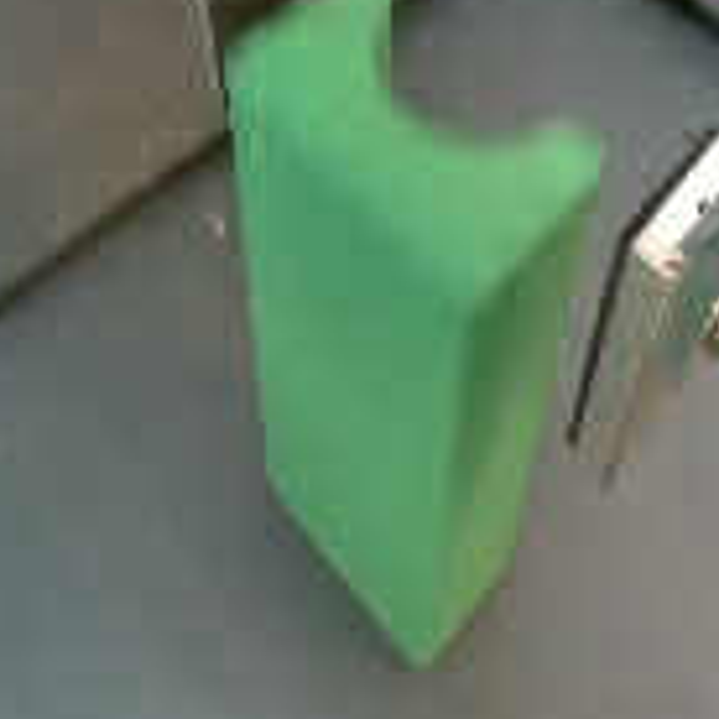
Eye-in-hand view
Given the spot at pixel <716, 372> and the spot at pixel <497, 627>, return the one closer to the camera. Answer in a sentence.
The nearer to the camera, of the spot at pixel <716, 372> and the spot at pixel <497, 627>, is the spot at pixel <497, 627>.
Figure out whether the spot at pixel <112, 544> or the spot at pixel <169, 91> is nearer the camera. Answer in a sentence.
The nearer to the camera, of the spot at pixel <169, 91> and the spot at pixel <112, 544>, is the spot at pixel <112, 544>.
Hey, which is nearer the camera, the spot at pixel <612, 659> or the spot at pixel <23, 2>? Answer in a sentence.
Between the spot at pixel <23, 2> and the spot at pixel <612, 659>, the nearer to the camera turns out to be the spot at pixel <612, 659>.
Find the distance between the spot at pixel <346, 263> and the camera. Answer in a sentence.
The spot at pixel <346, 263> appears at a camera distance of 13.8cm.
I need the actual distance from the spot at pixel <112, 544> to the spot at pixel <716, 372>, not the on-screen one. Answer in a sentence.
distance from the spot at pixel <112, 544> to the spot at pixel <716, 372> is roughly 17.6cm
